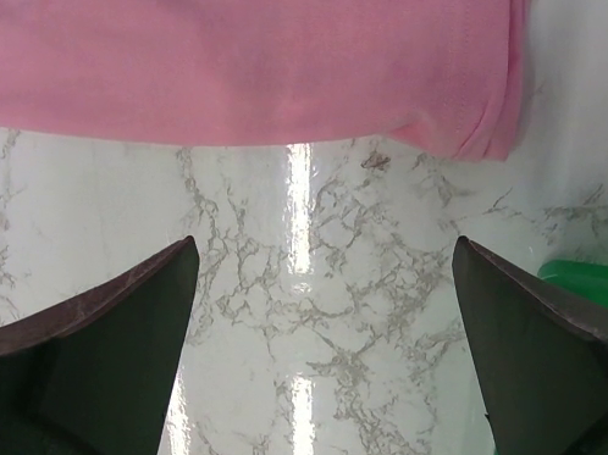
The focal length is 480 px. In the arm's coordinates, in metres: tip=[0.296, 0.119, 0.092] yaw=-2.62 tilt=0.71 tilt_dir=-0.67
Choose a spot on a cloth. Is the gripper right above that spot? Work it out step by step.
Cloth: at (154, 17)
Going straight down, the gripper lands at: (377, 195)
Error right in the image ≈ -0.112 m
Error up in the image ≈ 0.084 m
Image right, in the arm's axes = (cos(yaw), sin(yaw)) = (cos(-2.62), sin(-2.62)) = (-0.867, -0.498)
Image up, in the arm's axes = (-sin(yaw), cos(yaw)) = (0.498, -0.867)
Move = error right × image right + error up × image up = -0.112 × (-0.867, -0.498) + 0.084 × (0.498, -0.867) = (0.139, -0.017) m
New position = tip + move = (0.296, 0.119) + (0.139, -0.017) = (0.435, 0.102) m
Distance to move = √(0.139² + (-0.017)²) = 0.140 m
Lined up (within 0.02 m)? 0.140 ≥ 0.02, so no
